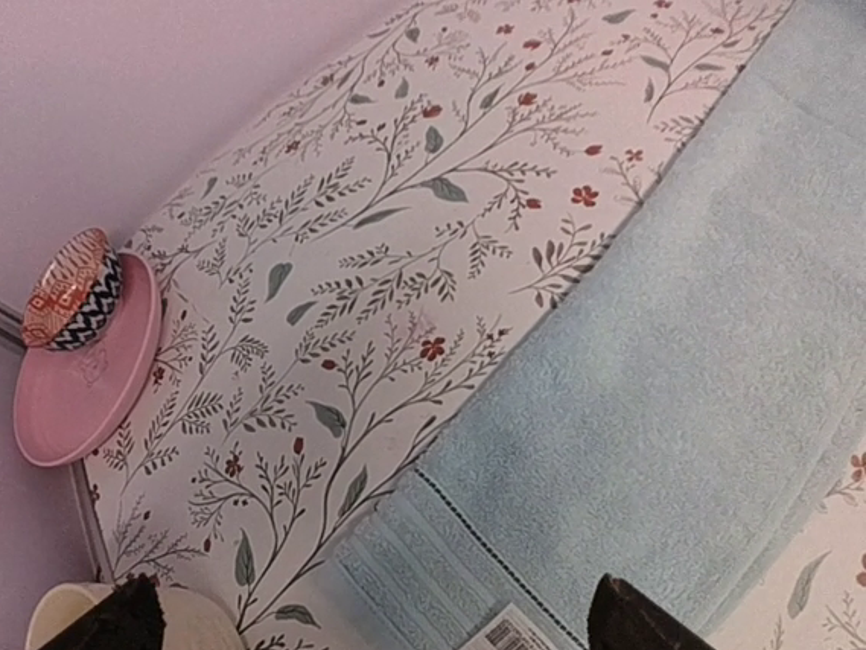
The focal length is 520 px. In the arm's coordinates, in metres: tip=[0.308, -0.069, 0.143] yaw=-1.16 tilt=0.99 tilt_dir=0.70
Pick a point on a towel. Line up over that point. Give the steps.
Towel: at (661, 434)
Where the gripper would land: (503, 604)
Error right in the picture: about 0.080 m
Error up in the picture: about 0.066 m
Picture right, in the arm's axes = (cos(yaw), sin(yaw)) = (cos(-1.16), sin(-1.16)) = (0.399, -0.917)
Picture up, in the arm's axes = (-sin(yaw), cos(yaw)) = (0.917, 0.399)
Move = error right * picture right + error up * picture up = 0.080 * (0.399, -0.917) + 0.066 * (0.917, 0.399) = (0.092, -0.047) m
Target = tip + move = (0.308, -0.069) + (0.092, -0.047) = (0.400, -0.116) m
Length of the move = sqrt(0.092^2 + (-0.047)^2) = 0.103 m
Lined up already (within 0.02 m)? 0.103 >= 0.02, so no
